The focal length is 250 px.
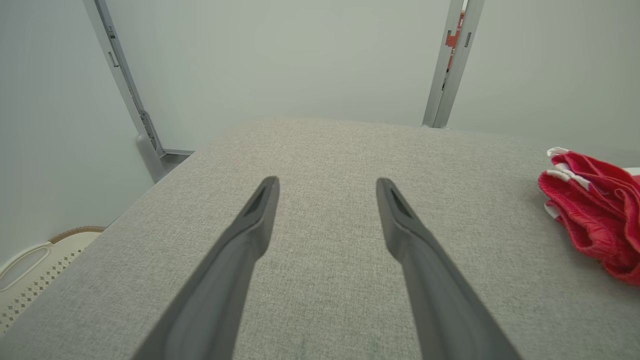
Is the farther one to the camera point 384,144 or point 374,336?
point 384,144

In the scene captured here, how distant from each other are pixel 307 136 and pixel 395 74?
1.398 feet

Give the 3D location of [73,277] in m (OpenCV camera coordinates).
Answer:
(-0.228, 0.097, 0.213)

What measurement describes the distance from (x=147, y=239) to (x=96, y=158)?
494 mm

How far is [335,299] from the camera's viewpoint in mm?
186

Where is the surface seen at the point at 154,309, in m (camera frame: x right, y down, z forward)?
(-0.128, 0.107, 0.184)

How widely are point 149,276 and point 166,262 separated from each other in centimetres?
1.6

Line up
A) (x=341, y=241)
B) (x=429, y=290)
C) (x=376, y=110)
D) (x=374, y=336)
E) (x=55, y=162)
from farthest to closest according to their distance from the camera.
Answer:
(x=376, y=110) → (x=55, y=162) → (x=341, y=241) → (x=374, y=336) → (x=429, y=290)

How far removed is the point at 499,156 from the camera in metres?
0.34

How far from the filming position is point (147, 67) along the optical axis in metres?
0.77

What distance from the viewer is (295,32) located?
2.173 ft

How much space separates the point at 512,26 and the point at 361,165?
0.60 metres

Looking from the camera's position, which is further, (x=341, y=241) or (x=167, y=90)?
(x=167, y=90)

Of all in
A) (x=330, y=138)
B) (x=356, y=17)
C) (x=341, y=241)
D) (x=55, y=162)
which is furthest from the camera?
(x=356, y=17)

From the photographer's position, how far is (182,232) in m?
0.24

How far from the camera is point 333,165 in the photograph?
0.32 metres

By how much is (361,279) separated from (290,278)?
0.06 metres

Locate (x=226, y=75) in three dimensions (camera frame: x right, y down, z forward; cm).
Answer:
(-29.3, -30.1, 75.4)

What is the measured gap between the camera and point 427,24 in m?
0.61

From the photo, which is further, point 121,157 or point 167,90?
point 167,90

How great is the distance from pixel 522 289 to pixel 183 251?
0.951 ft

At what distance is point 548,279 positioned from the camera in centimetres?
19.0

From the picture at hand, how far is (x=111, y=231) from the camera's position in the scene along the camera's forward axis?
26.0 centimetres
